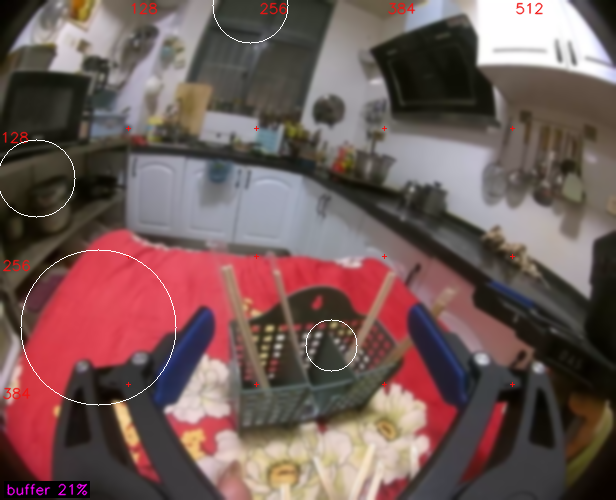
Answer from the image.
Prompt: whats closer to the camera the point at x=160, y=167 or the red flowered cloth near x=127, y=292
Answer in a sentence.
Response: I'd say the red flowered cloth near x=127, y=292.

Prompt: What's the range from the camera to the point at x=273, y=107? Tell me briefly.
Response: Roughly 74.6 in.

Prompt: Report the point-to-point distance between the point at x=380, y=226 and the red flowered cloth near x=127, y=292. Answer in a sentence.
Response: That's roughly 30.4 in.

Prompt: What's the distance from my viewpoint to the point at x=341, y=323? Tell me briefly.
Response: 10.4 in.

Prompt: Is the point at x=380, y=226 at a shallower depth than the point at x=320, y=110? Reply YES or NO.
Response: YES

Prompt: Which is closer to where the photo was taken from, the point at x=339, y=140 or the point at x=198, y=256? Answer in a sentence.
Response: Pretty sure it's the point at x=198, y=256.

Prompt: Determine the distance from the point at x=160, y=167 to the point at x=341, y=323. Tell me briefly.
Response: Estimated: 61.1 in.

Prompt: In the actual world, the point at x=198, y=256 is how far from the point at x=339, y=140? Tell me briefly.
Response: Approximately 76.6 in.

